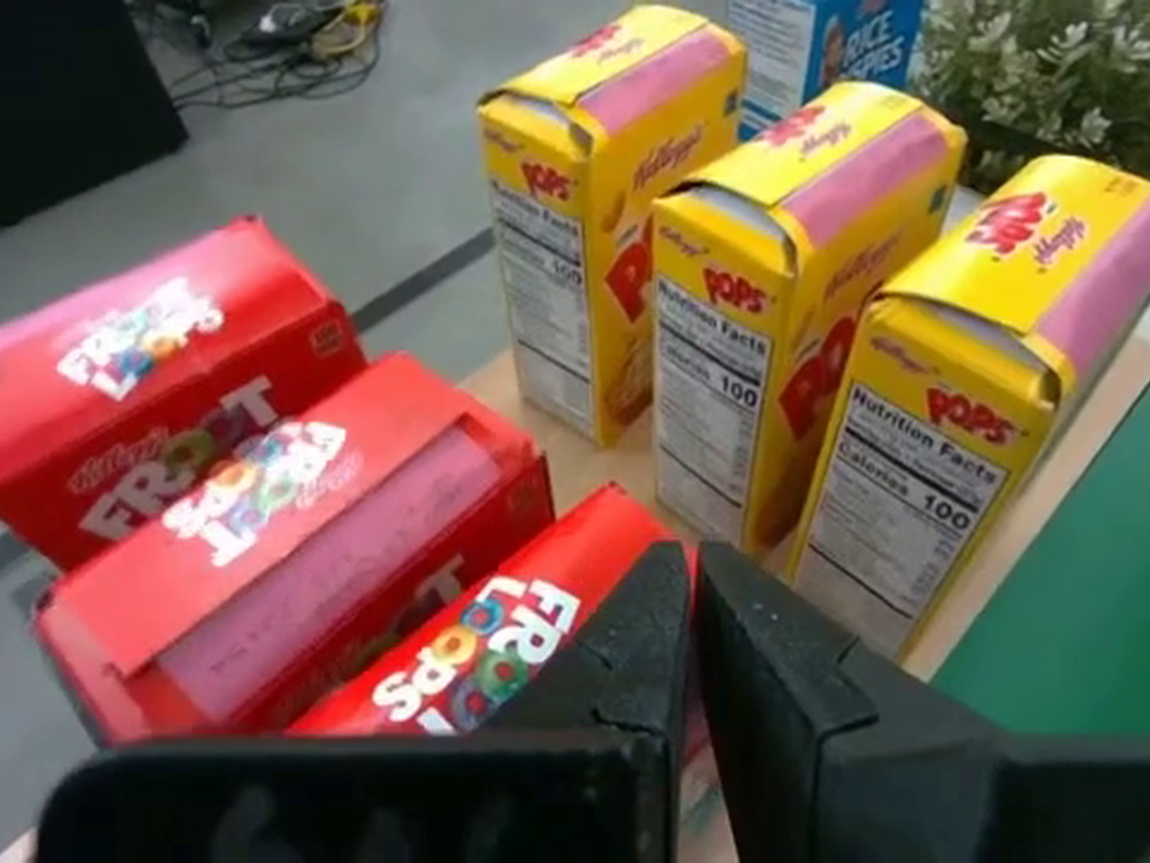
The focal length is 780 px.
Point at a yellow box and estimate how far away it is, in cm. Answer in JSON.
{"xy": [808, 214], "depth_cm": 16.3}
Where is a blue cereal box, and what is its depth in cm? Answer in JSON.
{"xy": [822, 44], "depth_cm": 25.9}
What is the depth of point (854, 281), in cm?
18.3
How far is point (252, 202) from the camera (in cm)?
206.6
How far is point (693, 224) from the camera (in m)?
0.170
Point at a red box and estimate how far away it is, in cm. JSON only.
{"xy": [377, 504], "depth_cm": 12.2}
